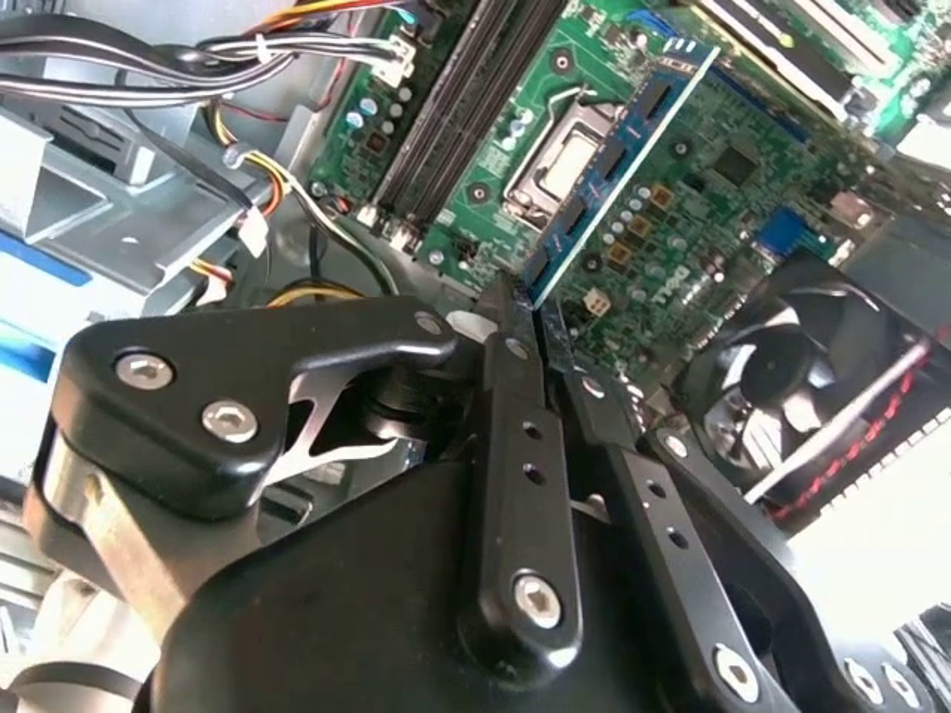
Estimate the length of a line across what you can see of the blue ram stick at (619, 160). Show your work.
Physical span ≈ 7.6 cm
Opposite edges: (530, 297), (696, 44)
Apparent span = √((696 − 530)² + (297 − 44)²) = 303 px
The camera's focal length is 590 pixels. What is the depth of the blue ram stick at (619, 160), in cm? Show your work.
Depth = focal length × physical span / apparent span = 590 × 7.6 / 303 = 14.8 cm
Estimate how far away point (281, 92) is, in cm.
30.1
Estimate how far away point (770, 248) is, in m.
0.317
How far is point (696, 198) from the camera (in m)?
0.312
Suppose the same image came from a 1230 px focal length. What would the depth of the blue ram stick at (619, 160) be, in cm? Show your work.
Depth = focal length × physical span / apparent span = 1230 × 7.6 / 303 = 30.9 cm
